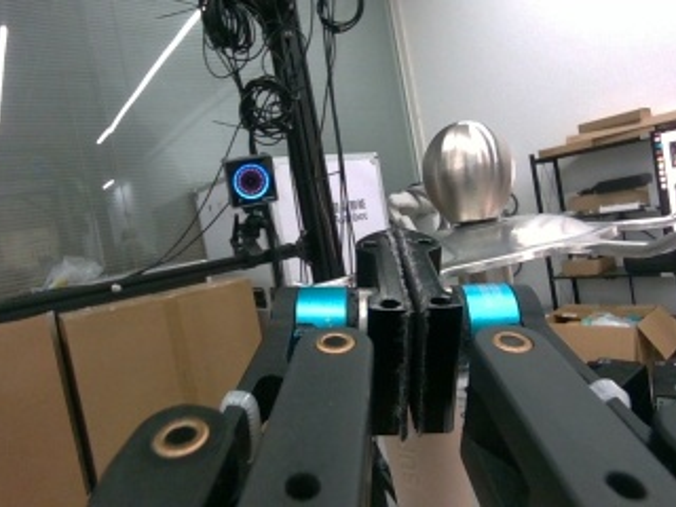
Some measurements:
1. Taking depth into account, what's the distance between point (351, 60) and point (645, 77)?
Just about 6.1 ft.
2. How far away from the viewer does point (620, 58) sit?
It's about 8.5 ft away.
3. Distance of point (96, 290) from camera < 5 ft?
yes
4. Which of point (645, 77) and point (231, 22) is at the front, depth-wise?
Point (231, 22) is closer.
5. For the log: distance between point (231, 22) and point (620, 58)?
It comes to 7.7 ft.
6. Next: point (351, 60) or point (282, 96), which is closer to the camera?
Point (282, 96) is nearer.
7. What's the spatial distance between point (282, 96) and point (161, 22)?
Roughly 6.9 ft.
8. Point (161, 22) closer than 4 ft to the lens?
no
